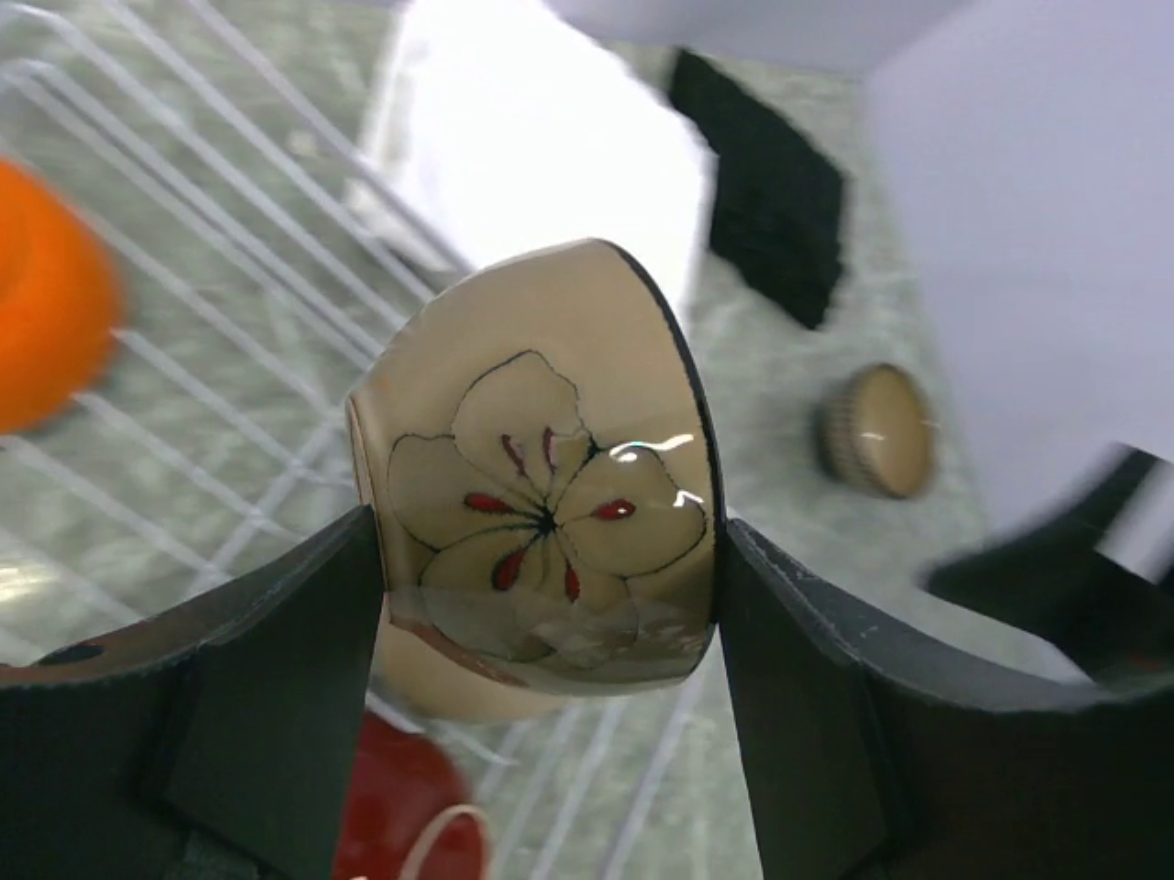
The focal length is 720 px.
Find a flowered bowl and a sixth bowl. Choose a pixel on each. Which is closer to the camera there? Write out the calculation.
Flowered bowl: pixel (542, 532), depth ≈ 13.0 cm
Sixth bowl: pixel (877, 428), depth ≈ 54.6 cm
Compare the depths: 13.0 < 54.6
Closer: flowered bowl
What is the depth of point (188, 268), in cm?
34.4
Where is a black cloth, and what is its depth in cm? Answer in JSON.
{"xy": [780, 184], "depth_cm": 57.5}
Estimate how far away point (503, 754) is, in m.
0.393
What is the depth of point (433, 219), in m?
0.381
